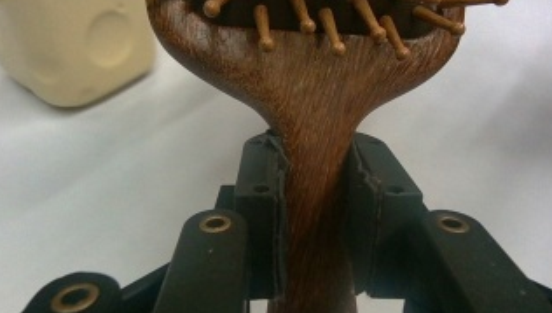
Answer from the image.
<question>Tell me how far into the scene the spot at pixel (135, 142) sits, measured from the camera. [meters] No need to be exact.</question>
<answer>0.23 meters from the camera.</answer>
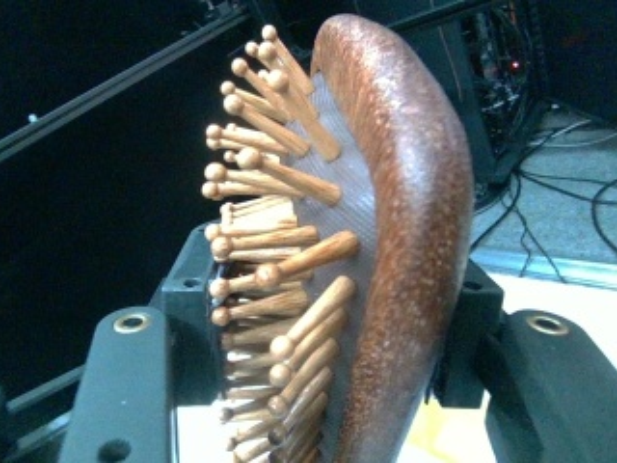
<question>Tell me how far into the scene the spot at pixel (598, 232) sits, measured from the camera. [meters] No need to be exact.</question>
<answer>1.31 meters from the camera.</answer>
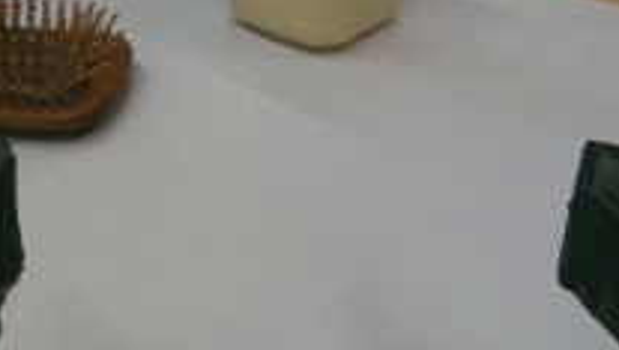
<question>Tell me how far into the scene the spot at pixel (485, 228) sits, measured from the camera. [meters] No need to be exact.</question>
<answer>0.25 meters from the camera.</answer>
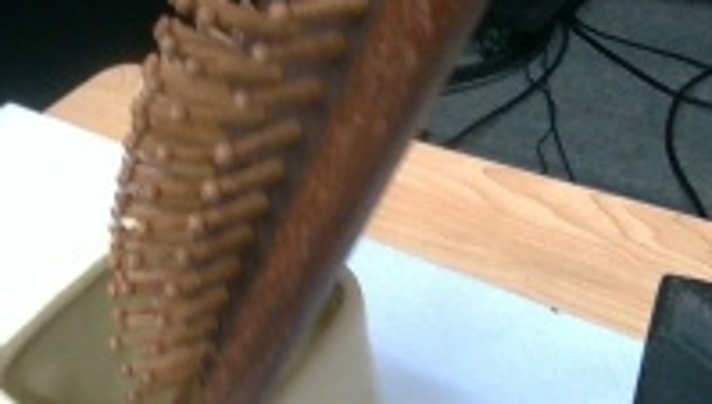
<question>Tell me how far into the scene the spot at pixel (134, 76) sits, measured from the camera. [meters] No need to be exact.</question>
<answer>0.56 meters from the camera.</answer>
